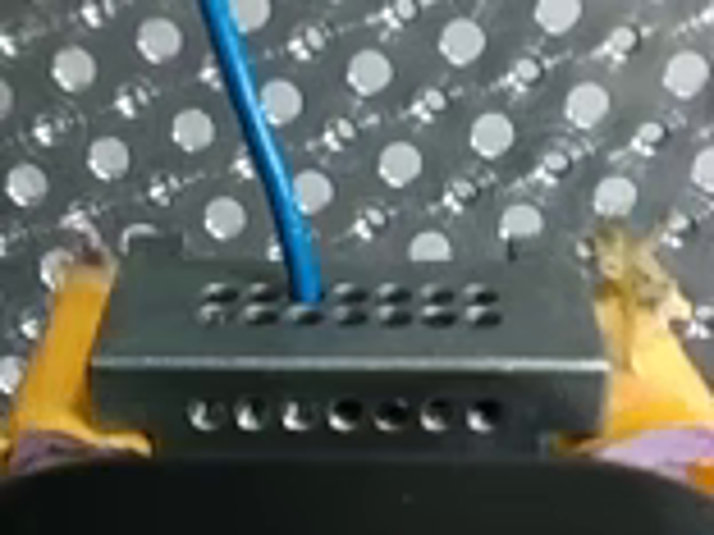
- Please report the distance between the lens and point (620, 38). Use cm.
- 27.3cm
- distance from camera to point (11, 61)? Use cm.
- 29.2cm
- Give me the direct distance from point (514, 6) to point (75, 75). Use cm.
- 9.4cm
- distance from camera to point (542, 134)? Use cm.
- 27.9cm
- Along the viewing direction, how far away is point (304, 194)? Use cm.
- 29.0cm
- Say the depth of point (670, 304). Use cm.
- 27.2cm
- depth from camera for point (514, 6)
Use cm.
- 27.3cm
